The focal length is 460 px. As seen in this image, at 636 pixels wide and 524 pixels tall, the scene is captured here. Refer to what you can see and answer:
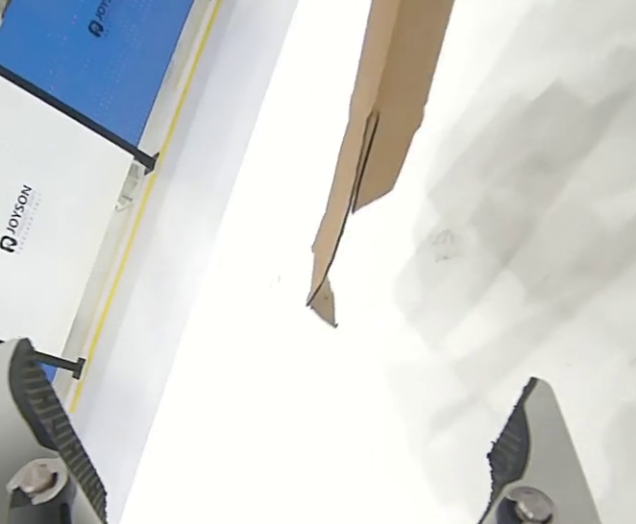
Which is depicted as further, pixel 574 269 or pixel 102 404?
pixel 102 404

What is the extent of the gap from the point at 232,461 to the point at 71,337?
9.183ft

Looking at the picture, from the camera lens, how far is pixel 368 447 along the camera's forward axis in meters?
0.283

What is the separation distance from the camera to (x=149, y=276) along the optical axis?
2443 millimetres

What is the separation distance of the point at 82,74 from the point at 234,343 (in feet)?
10.104

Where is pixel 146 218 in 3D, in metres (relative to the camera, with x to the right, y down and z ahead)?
(-1.034, -0.268, 2.814)

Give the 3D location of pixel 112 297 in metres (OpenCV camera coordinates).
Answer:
(-1.238, 0.203, 2.712)

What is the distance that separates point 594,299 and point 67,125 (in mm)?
3181

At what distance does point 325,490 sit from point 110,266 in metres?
2.990

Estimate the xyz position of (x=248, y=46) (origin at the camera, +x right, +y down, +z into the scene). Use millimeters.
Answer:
(-383, -1156, 2733)

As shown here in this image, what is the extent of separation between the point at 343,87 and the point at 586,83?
24.0cm

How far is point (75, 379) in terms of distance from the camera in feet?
8.669

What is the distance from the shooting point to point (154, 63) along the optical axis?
324.9 cm

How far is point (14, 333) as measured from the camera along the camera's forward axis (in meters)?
2.493

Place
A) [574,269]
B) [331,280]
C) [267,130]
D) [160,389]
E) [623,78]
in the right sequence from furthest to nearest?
1. [160,389]
2. [267,130]
3. [331,280]
4. [623,78]
5. [574,269]

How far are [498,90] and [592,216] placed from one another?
0.422 ft

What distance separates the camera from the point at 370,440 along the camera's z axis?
0.285m

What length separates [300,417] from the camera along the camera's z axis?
13.18 inches

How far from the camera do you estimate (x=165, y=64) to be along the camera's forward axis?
3.305 metres

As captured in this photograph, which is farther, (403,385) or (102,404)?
(102,404)

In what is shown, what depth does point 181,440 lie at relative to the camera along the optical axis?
42.5cm

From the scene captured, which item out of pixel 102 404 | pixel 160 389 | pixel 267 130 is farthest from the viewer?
pixel 102 404
